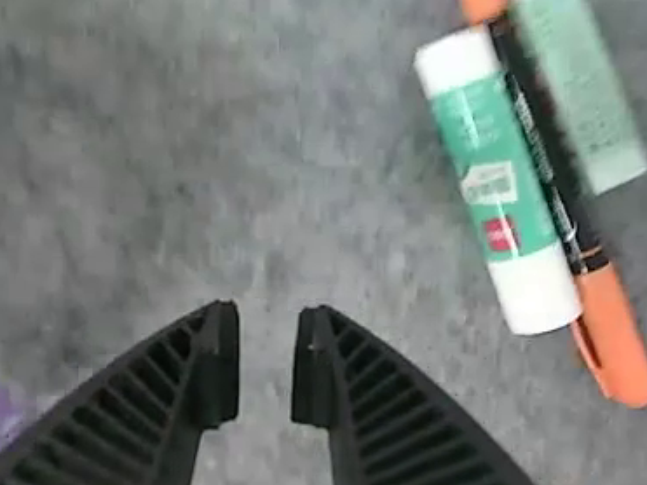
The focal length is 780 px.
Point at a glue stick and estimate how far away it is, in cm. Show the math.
Location: (459, 70)
Edge pixels: (447, 37), (550, 330)
Size in pixels = sqrt((550 - 447)**2 + (330 - 37)**2) = 311 px
True size ~ 8.4 cm
Distance from the camera = focal length * true size / size in pixels = 780 * 8.4 / 311 = 21.1 cm
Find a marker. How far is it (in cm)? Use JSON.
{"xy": [607, 335], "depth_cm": 21.8}
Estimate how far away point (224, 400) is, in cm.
12.2
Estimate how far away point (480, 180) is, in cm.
21.6
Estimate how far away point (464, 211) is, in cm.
22.7
